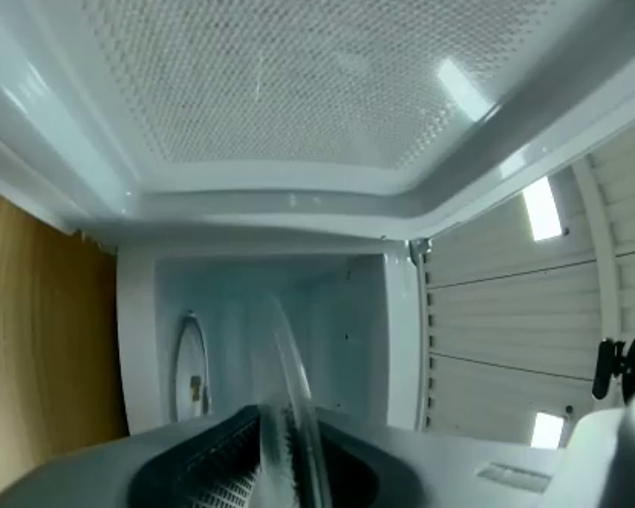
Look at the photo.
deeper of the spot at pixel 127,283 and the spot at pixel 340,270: The spot at pixel 340,270
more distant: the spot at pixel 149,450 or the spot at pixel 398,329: The spot at pixel 398,329
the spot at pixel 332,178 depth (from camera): 11.8 cm
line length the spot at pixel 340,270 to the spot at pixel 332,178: 13.9 cm
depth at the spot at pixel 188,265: 16.8 cm
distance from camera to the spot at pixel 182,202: 10.5 cm
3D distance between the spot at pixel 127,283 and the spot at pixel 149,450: 12.5 cm
